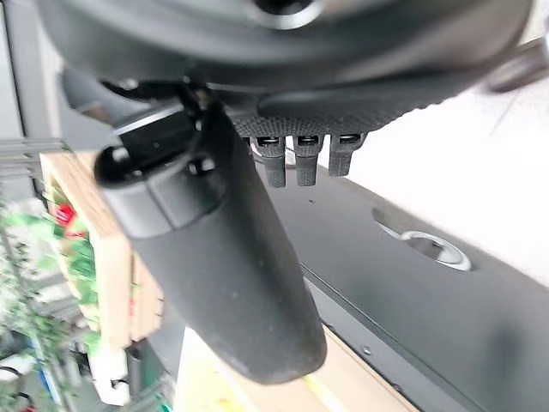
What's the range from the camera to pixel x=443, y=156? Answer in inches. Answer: 21 in
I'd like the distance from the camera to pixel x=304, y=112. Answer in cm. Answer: 7 cm
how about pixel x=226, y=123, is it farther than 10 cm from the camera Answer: No
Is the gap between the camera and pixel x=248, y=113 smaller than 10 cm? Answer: Yes
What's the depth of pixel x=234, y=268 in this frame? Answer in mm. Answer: 65 mm
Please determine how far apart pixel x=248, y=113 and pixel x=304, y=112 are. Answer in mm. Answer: 15 mm
